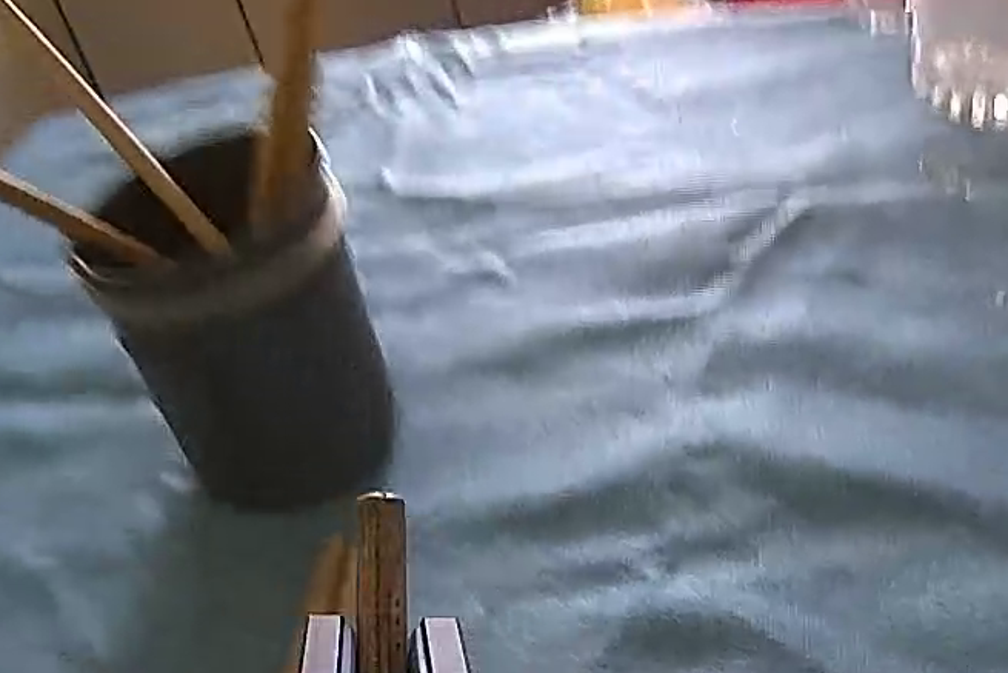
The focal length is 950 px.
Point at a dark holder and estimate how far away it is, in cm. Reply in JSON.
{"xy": [257, 353], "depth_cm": 26.6}
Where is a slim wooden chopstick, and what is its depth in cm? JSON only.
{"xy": [283, 151], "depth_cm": 27.1}
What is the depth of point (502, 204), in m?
0.409
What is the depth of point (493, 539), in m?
0.277
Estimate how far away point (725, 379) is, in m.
0.297
